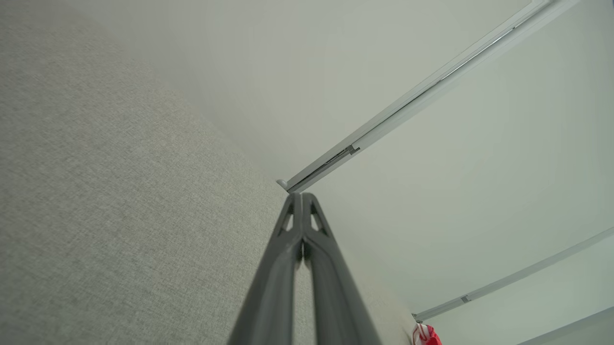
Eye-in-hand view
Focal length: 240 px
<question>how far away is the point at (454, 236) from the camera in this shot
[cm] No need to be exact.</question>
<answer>roughly 94 centimeters</answer>
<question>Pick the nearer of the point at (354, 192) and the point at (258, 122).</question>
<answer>the point at (258, 122)</answer>
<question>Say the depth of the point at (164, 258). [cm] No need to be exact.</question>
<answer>roughly 18 centimeters</answer>
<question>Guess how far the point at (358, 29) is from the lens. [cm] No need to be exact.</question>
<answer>roughly 58 centimeters</answer>
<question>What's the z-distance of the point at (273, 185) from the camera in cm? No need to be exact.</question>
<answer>roughly 43 centimeters</answer>
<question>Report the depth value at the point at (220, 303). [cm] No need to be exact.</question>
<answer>roughly 19 centimeters</answer>
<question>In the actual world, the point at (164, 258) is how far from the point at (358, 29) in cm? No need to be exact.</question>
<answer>roughly 65 centimeters</answer>
